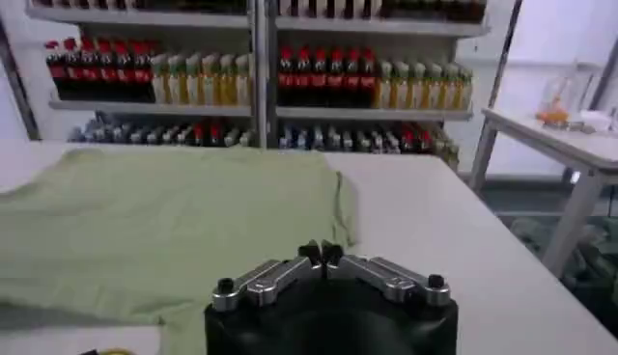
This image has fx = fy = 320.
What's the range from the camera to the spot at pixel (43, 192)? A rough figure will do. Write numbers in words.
fifty-three centimetres
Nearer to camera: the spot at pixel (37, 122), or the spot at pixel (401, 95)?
the spot at pixel (401, 95)
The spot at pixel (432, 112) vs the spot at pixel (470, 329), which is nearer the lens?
the spot at pixel (470, 329)
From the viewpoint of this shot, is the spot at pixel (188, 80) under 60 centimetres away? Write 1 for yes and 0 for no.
0
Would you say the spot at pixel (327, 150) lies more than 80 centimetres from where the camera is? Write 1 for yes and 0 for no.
1
